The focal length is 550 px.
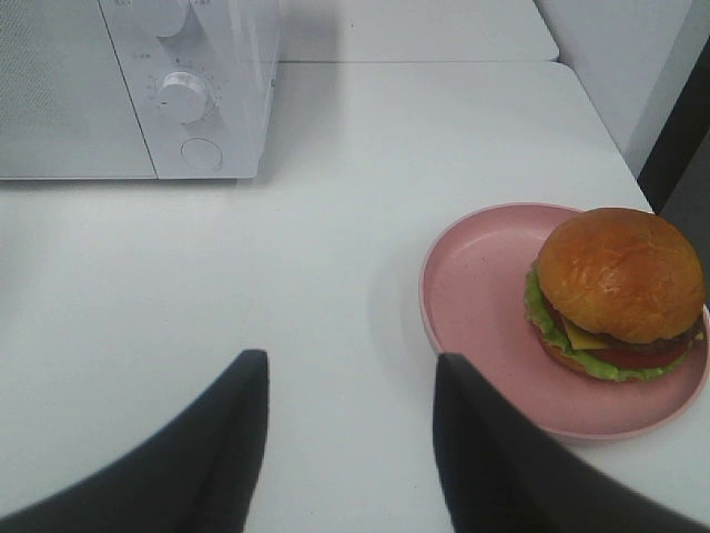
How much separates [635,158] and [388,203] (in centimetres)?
27.4

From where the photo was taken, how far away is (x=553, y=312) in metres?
0.370

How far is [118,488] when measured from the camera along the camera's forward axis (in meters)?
0.067

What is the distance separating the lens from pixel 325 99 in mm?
637

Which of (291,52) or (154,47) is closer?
(154,47)

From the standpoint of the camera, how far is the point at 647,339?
1.115 ft

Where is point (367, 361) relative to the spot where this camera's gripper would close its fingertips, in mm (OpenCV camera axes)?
(9, 54, 286)

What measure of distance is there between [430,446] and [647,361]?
5.81 inches

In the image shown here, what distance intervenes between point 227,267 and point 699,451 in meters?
0.364

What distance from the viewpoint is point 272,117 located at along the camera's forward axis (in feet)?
2.018

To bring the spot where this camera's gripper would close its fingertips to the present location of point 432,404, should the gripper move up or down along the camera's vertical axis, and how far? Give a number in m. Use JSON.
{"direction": "down", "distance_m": 0.078}

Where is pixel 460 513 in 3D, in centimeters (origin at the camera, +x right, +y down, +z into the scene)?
(1.9, 4.8, 9.9)

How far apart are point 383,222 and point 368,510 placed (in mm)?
245

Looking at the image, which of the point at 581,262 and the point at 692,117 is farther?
the point at 692,117

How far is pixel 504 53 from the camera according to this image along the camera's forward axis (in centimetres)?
69.7

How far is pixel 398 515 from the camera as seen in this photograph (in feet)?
1.101

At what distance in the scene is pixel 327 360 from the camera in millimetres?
408

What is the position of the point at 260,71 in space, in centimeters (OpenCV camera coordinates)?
(-9.2, -16.7, 53.6)

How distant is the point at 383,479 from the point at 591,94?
1.653 ft

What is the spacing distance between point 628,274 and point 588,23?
0.432m

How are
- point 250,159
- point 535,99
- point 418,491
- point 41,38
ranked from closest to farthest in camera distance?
point 418,491
point 41,38
point 250,159
point 535,99

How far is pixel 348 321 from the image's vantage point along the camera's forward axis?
1.412 ft

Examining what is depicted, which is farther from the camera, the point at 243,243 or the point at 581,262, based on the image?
the point at 243,243

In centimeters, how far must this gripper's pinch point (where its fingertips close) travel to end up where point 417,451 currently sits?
26.5

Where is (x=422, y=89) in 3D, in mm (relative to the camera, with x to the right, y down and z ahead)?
(77, -182, 649)

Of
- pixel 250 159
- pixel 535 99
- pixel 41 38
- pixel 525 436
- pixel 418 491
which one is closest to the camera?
pixel 525 436

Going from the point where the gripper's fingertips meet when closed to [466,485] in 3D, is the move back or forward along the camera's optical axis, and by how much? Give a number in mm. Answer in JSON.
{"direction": "back", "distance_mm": 24}
